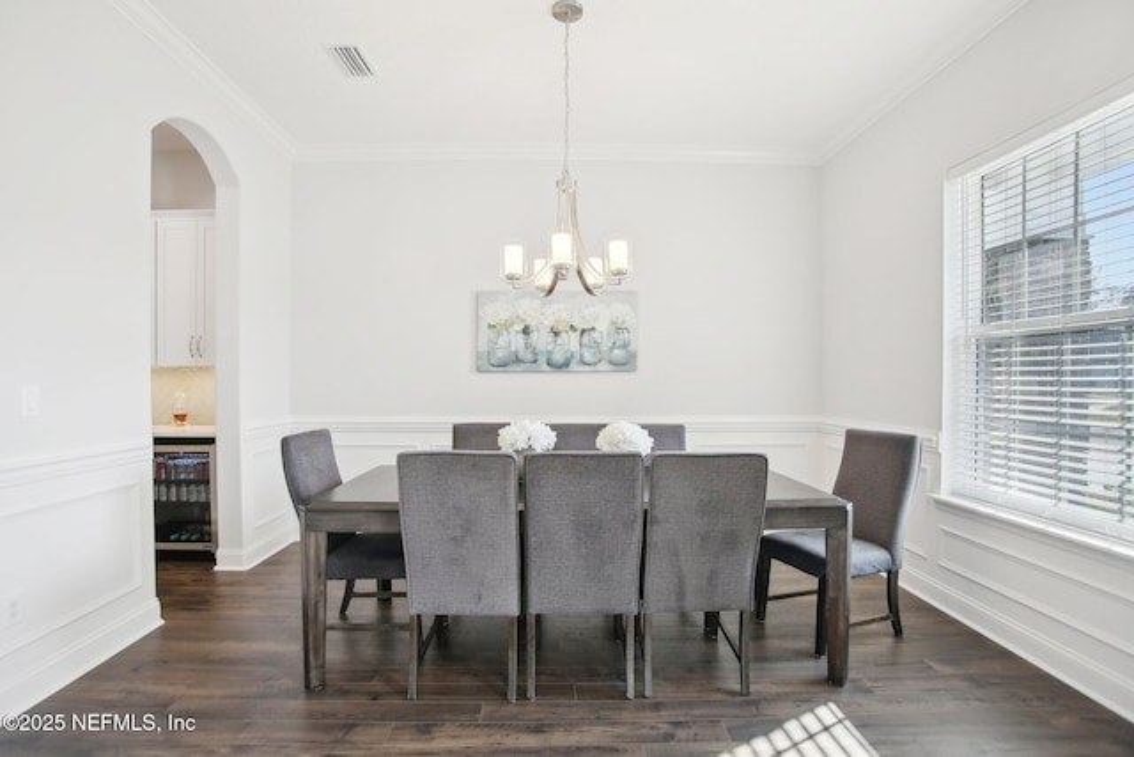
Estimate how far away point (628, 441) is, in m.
2.754
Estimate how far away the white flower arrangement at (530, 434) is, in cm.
284.7
